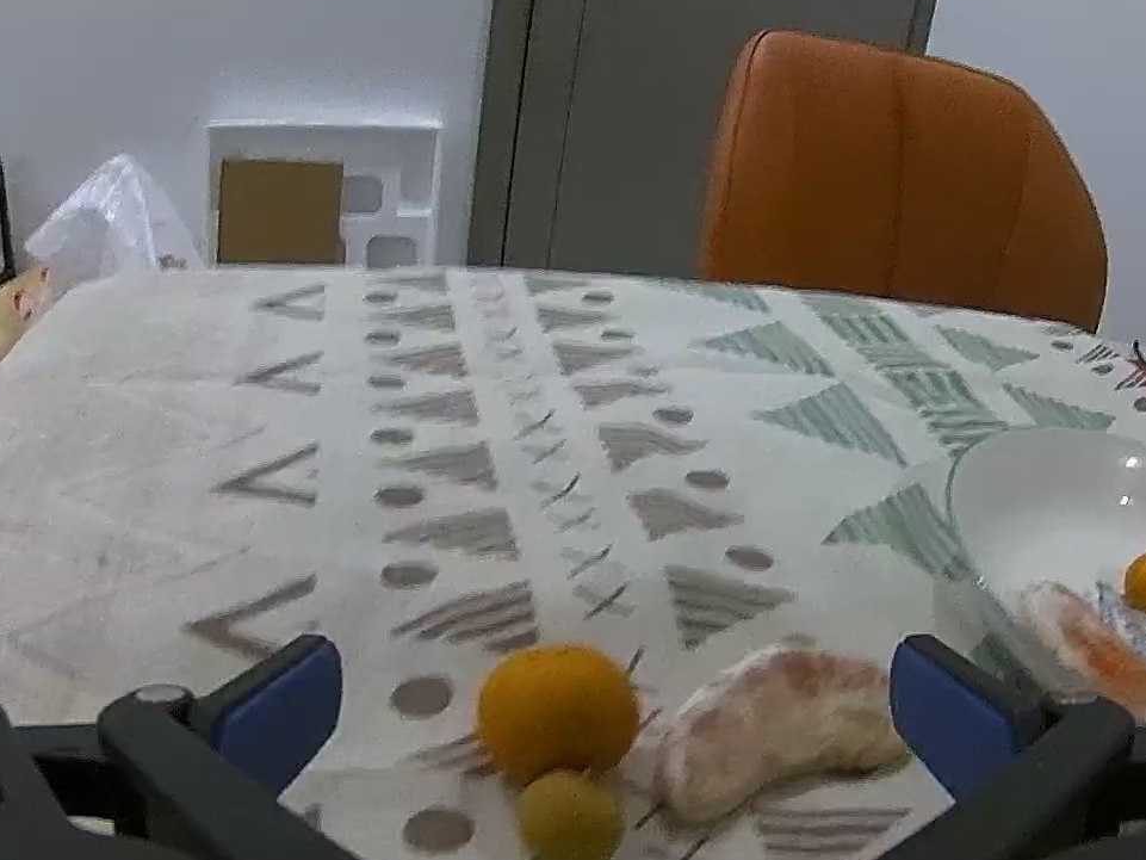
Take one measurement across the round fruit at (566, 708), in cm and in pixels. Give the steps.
Physical size ≈ 4.2 cm
Edge pixels: (478, 725), (636, 696)
Size in the image = √((636 - 478)² + (725 - 696)²) = 161 px
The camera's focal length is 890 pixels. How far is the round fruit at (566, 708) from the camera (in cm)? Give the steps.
Depth = focal length · physical size / size in the image = 890 · 4.2 / 161 = 23.2 cm
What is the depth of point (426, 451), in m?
0.355
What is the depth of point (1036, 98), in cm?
134.1
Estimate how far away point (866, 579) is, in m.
0.322
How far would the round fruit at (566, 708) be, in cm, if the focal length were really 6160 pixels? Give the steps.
Depth = focal length · physical size / size in the image = 6160 · 4.2 / 161 = 160.7 cm
